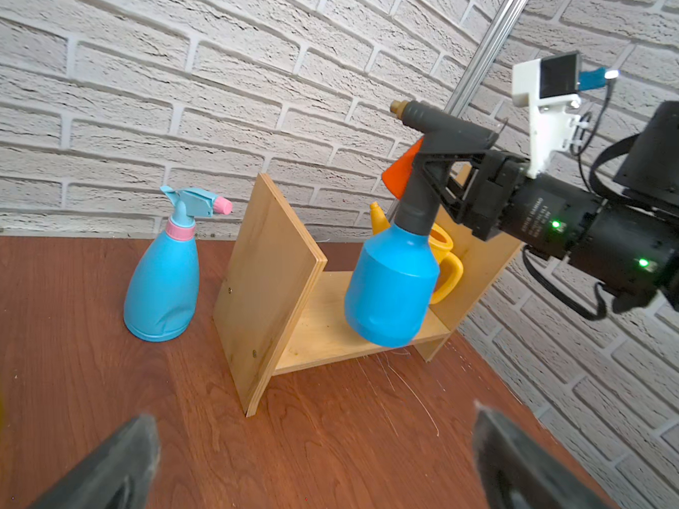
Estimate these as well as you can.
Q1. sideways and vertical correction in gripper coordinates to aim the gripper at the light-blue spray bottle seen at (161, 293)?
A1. Left: 181 millimeters, then down: 149 millimeters

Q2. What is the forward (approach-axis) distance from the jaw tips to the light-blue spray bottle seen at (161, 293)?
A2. 261 millimeters

